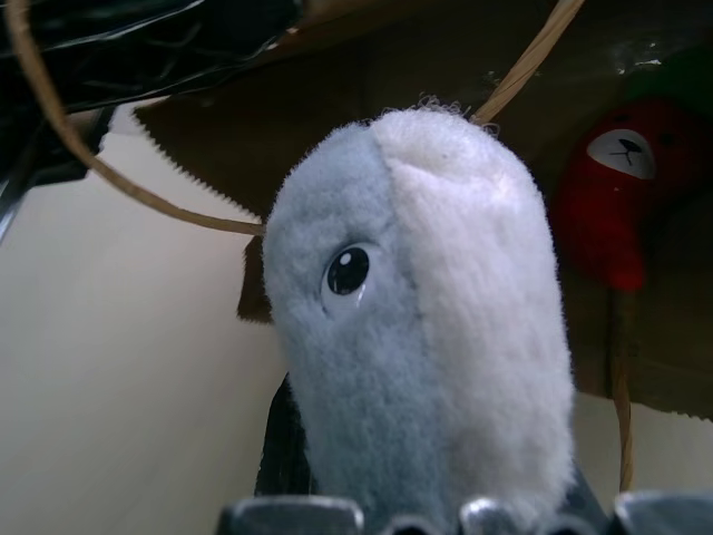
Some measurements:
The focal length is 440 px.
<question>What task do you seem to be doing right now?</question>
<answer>Picking up or moving a plush toy</answer>
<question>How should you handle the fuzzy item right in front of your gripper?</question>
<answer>Grip its soft body gently but firmly, and avoid scraping the hard plastic eye.</answer>
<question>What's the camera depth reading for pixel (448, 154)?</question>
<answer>about 6.1 centimeters</answer>
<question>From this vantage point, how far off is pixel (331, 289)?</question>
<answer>about 6.3 centimeters</answer>
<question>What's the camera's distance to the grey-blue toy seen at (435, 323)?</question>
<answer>about 5.4 centimeters</answer>
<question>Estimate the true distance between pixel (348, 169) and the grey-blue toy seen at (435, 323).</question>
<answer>about 2.5 centimeters</answer>
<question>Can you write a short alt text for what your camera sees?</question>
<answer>A two-tone plush toy with a shiny eye fills the view, with a red toy and brown paper bags behind it.</answer>
